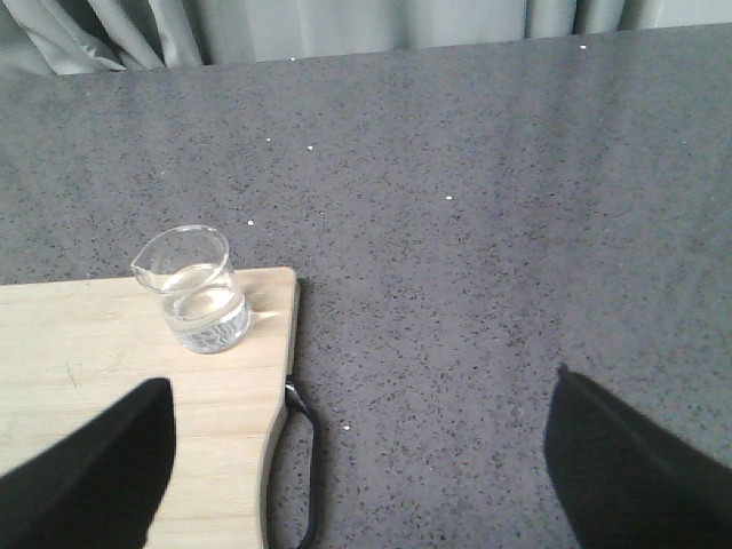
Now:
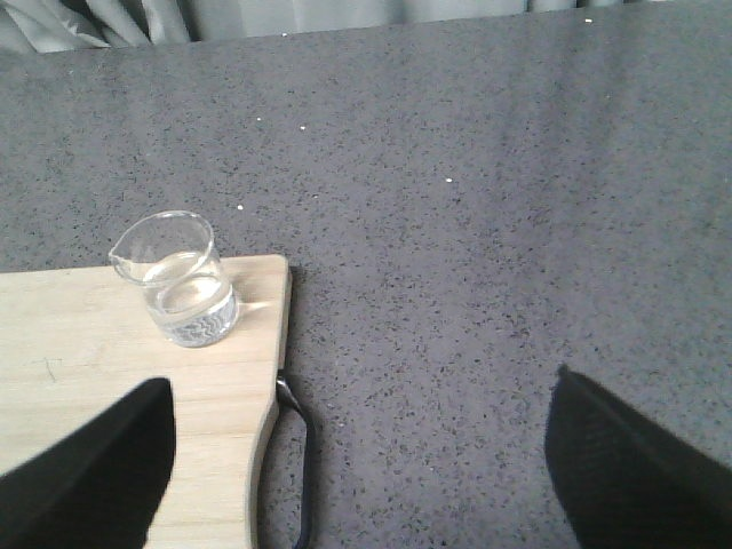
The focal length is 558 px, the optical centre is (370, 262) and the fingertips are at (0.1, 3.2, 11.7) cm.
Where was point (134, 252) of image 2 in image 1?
[154, 263]
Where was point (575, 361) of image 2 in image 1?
[570, 367]
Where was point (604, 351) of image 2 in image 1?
[595, 359]
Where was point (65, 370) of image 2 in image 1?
[86, 374]
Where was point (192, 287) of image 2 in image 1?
[207, 297]
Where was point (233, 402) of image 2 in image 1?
[244, 404]
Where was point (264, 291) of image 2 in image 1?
[274, 301]
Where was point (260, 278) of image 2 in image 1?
[269, 289]
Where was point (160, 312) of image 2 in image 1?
[177, 319]
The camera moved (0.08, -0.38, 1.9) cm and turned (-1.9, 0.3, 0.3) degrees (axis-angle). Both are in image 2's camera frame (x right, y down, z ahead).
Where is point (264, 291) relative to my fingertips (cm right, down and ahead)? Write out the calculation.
Same point in image 1: (274, 301)
Lens distortion: small
Without the rotation = (274, 301) rotated by (1.9, -0.3, -0.3) degrees = (271, 283)
Parallax in y = 283 - 291 = -8 px, too small to triangulate
Depth ≈ 32.9 cm
Right of the camera = (x - centre x) · depth / focal length = (264 - 370) · 32.9 / 558 = -6.2 cm
Down from the camera = (y - centre y) · depth / focal length = (291 - 262) · 32.9 / 558 = 1.7 cm
Offset = (right, down, depth) - fingertips = (-6.2, 1.7, 32.9) - (0.1, 3.2, 11.7) = (-6.3, -1.5, 21.2) cm
If I closed now, would that point be between the fingertips? no
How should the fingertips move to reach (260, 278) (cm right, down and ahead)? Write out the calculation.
Same point in image 1: (269, 289)
Lens distortion: small
Without the rotation = (269, 289) rotated by (1.9, -0.3, -0.3) degrees = (266, 271)
Parallax in y = 271 - 278 = -7 px, too small to triangulate
Depth ≈ 33.6 cm
Right of the camera = (x - centre x) · depth / focal length = (260 - 370) · 33.6 / 558 = -6.6 cm
Down from the camera = (y - centre y) · depth / focal length = (278 - 262) · 33.6 / 558 = 1.0 cm
Offset = (right, down, depth) - fingertips = (-6.6, 1.0, 33.6) - (0.1, 3.2, 11.7) = (-6.7, -2.2, 21.9) cm
If I closed now, would that point be between the fingertips? no
